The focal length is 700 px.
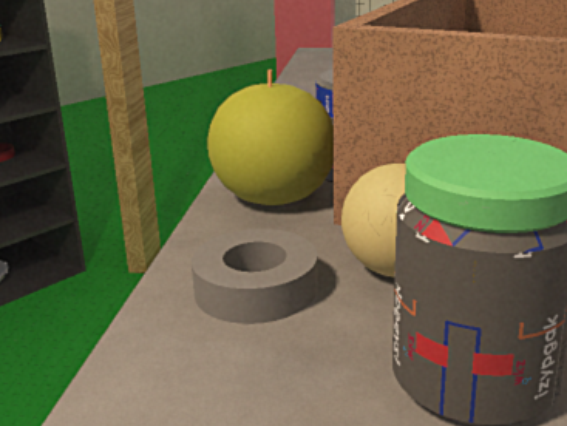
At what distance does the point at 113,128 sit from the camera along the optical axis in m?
1.836

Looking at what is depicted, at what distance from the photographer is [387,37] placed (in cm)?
36.5

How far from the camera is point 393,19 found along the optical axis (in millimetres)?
431

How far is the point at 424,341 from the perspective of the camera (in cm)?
25.4

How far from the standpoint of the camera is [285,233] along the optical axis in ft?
1.228

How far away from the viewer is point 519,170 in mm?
237

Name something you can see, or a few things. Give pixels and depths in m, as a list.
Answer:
- jar [485, 277]: 0.230 m

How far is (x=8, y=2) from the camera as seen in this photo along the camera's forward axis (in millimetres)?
1835

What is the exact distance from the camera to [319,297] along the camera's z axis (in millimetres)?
351
